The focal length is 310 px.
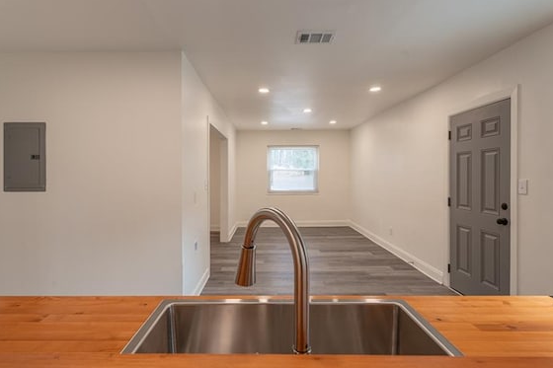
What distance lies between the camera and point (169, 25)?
2.32m

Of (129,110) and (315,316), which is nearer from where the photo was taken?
(315,316)

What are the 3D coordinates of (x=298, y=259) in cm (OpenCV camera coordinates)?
(5, 17, 73)

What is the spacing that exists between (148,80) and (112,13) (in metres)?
0.77

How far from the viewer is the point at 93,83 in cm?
288

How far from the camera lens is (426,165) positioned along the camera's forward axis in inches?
166

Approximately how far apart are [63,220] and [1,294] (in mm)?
953

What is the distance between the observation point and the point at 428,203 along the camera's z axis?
13.8 feet

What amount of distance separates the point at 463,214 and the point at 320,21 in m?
2.60

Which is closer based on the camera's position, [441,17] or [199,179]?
[441,17]

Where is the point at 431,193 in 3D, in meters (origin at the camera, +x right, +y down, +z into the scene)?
(1.98, 0.12, 4.11)

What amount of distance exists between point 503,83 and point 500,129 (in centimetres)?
41

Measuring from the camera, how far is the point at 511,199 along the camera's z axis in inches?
110

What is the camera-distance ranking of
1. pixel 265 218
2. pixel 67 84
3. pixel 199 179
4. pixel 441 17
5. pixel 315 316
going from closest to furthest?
pixel 265 218 → pixel 315 316 → pixel 441 17 → pixel 67 84 → pixel 199 179

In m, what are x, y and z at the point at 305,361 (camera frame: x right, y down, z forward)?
(0.05, 0.34, 0.61)

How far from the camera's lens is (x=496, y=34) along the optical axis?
253 cm

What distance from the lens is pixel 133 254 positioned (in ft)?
9.61

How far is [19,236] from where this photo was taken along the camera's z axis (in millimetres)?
2917

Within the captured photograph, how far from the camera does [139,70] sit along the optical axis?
2.87 metres

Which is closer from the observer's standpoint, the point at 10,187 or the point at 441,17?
the point at 441,17

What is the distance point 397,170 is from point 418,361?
4911 millimetres

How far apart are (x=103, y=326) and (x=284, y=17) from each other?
2146 millimetres

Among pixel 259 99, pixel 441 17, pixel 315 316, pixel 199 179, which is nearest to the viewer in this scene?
pixel 315 316
